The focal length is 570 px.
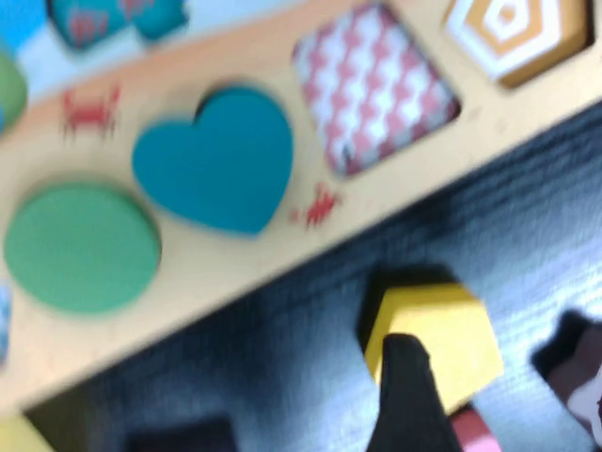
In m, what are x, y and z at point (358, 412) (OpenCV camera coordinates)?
(0.016, 0.053, 0.167)

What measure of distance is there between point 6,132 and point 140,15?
0.129 feet

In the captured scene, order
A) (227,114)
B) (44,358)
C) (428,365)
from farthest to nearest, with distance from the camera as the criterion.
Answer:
(44,358), (227,114), (428,365)

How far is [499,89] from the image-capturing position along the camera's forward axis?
0.133 m

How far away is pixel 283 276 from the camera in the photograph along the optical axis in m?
0.151

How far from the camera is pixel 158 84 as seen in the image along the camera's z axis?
12.6 centimetres

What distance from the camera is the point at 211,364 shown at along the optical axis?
0.158 m

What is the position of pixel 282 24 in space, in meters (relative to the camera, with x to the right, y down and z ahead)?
(-0.004, -0.045, 0.124)

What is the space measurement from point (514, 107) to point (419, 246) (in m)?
0.041

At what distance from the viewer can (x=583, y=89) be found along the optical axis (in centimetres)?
13.5

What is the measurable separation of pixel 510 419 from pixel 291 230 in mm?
92

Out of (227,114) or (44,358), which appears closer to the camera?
(227,114)

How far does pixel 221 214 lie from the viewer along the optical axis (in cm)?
13.0

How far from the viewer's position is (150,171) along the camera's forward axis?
12.6 cm

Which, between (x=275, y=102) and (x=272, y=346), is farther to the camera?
(x=272, y=346)

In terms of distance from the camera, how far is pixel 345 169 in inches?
5.50

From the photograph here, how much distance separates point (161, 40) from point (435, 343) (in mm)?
98

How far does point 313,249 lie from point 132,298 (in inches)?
1.76

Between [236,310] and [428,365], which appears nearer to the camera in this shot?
[428,365]

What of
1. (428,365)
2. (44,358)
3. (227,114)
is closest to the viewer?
(428,365)

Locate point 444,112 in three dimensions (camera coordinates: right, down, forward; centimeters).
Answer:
(3.4, -2.8, 13.7)

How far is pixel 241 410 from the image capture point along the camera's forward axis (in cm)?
16.3

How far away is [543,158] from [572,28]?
31 mm
